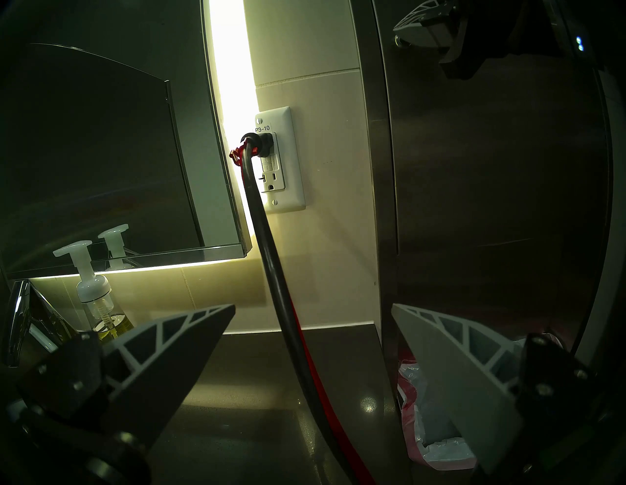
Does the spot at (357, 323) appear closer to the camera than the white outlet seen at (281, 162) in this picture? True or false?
False
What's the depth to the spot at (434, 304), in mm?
333 mm
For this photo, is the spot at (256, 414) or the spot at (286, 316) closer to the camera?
The spot at (286, 316)
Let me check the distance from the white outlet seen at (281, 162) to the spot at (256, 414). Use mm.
284 mm
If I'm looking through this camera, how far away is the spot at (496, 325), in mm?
347 mm
